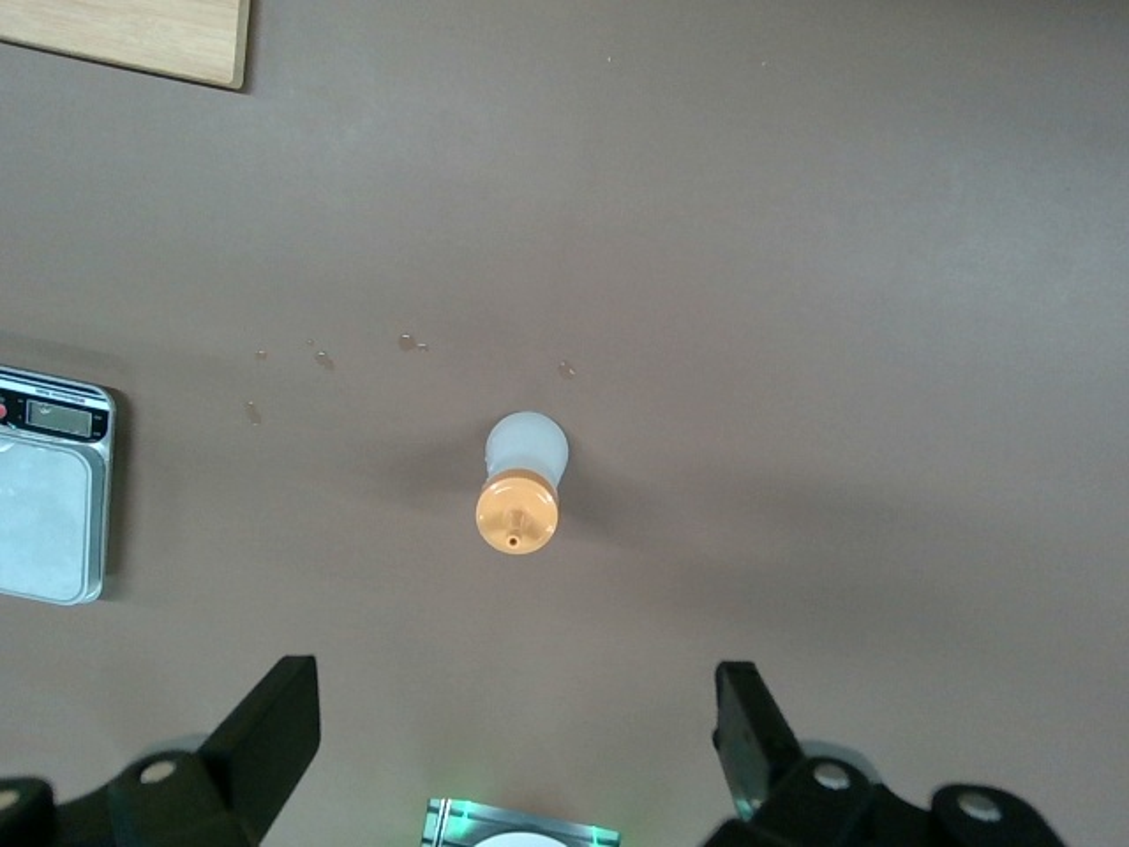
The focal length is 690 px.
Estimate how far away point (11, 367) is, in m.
0.58
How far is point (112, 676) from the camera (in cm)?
65.1
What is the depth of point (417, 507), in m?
0.61
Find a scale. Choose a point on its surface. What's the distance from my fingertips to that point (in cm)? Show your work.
Where the fingertips would meet: pixel (524, 675), depth ≈ 16.4 cm
Scale: pixel (57, 422), depth ≈ 57.3 cm
Ahead = object depth - fingertip depth = 57.3 - 16.4 = 40.9 cm
Right of the fingertips ≈ -42.3 cm
Down from the fingertips ≈ -6.3 cm
Straight-line distance = √(ahead² + right² + down²) = √(40.9² + (-42.3)² + (-6.3)²) = 59.2 cm
